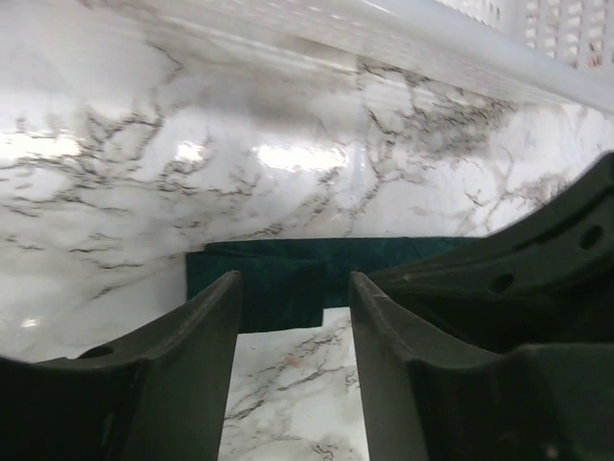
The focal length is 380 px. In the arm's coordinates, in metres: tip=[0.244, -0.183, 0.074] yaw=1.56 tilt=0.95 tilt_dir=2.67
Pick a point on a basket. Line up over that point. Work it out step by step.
Basket: pixel (510, 50)
Where the gripper would land: (262, 272)
Error right in the image ≈ 0.066 m
Error up in the image ≈ 0.088 m
Image right, in the arm's axes = (cos(yaw), sin(yaw)) = (cos(1.56), sin(1.56)) = (0.011, 1.000)
Image up, in the arm's axes = (-sin(yaw), cos(yaw)) = (-1.000, 0.011)
Move = error right × image right + error up × image up = 0.066 × (0.011, 1.000) + 0.088 × (-1.000, 0.011) = (-0.087, 0.067) m
New position = tip + move = (0.244, -0.183) + (-0.087, 0.067) = (0.157, -0.116) m
Distance to move = √((-0.087)² + 0.067²) = 0.110 m
Lined up to begin with (within 0.02 m)? 0.110 ≥ 0.02, so no
